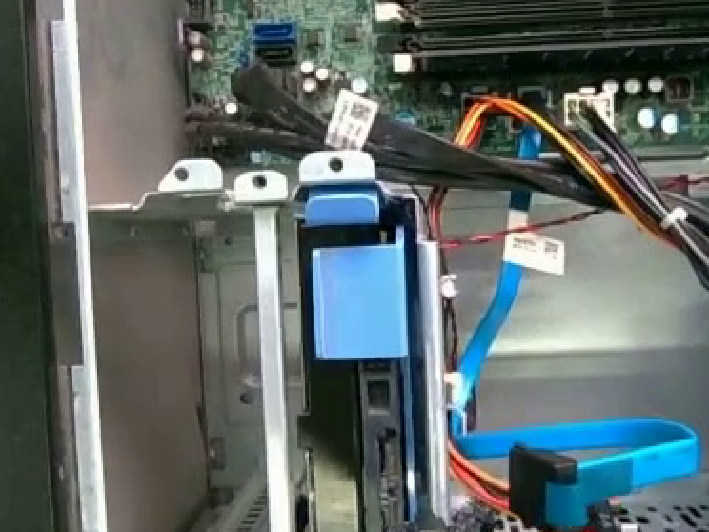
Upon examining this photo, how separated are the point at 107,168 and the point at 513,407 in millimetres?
197

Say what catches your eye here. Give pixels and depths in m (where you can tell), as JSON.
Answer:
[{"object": "cage walls", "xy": [267, 426], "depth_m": 0.181}, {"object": "blue flat cable", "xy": [584, 470]}]

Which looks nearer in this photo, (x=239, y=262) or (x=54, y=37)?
(x=54, y=37)

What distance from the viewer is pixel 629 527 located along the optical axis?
29.4cm

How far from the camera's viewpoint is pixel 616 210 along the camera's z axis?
0.848 feet

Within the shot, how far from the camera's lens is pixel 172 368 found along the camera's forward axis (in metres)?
0.29

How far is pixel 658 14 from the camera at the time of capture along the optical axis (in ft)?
0.96

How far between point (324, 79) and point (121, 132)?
0.09 meters

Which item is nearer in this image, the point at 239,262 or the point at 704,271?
the point at 704,271

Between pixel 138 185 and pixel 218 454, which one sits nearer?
pixel 138 185

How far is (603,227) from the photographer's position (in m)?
0.32

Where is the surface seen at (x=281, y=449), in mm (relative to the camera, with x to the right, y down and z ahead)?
(-17, 43, 181)

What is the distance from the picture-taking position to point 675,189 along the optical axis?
0.30 metres

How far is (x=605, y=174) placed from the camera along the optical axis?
0.25 m

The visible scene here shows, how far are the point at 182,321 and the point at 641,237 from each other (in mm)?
197

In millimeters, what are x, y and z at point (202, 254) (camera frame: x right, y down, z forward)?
(-66, -5, 335)

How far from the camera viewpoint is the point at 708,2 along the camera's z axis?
0.29 meters

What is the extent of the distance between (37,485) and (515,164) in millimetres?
170
